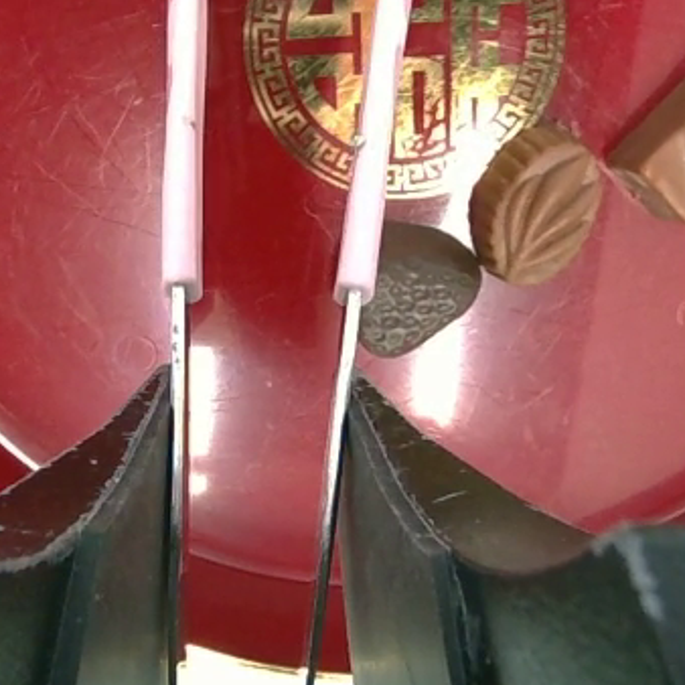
Q: Before I do anything, I need to know how wide the chocolate is.
1. 2.6 centimetres
2. 5.0 centimetres
A: 1
Q: I want to know how far the chocolate is from the camera.
1. 8.5 centimetres
2. 32.8 centimetres
3. 16.6 centimetres
A: 3
